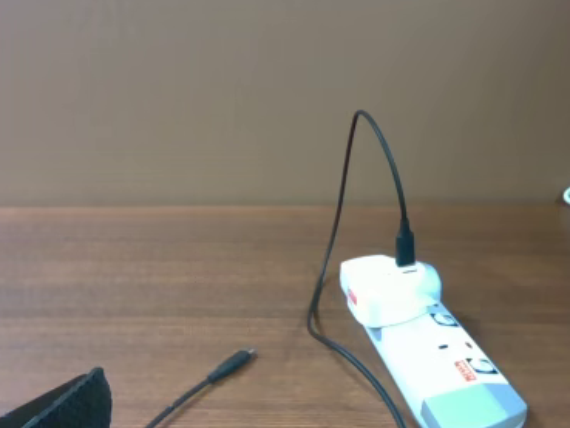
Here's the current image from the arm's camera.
How much distance separates the camera from pixel (x=434, y=19)?
[a] 21.2 inches
[b] 40.1 inches
=> a
From this vantage point, how far off is pixel (x=505, y=346)?
[a] 14.7 inches
[b] 22.4 inches
=> a
What is the depth value of pixel (x=312, y=320)?
[a] 35.5 inches
[b] 16.6 inches
=> b
Based on this photo, what's the distance between pixel (x=135, y=48) and pixel (x=382, y=119)?
[a] 11.4 inches
[b] 23.9 inches
=> a
the depth at pixel (x=382, y=119)?
[a] 51.6 inches
[b] 34.7 inches
[c] 15.7 inches
[d] 23.3 inches
=> d
Guess how far pixel (x=167, y=17) is from the lens.
[a] 13.4 inches
[b] 22.3 inches
=> b
Could you estimate how far pixel (x=135, y=48) is from the camera?
[a] 22.9 inches
[b] 12.7 inches
[c] 75.0 inches
[d] 41.5 inches
=> a
the depth at pixel (x=305, y=11)?
[a] 21.6 inches
[b] 14.0 inches
=> a
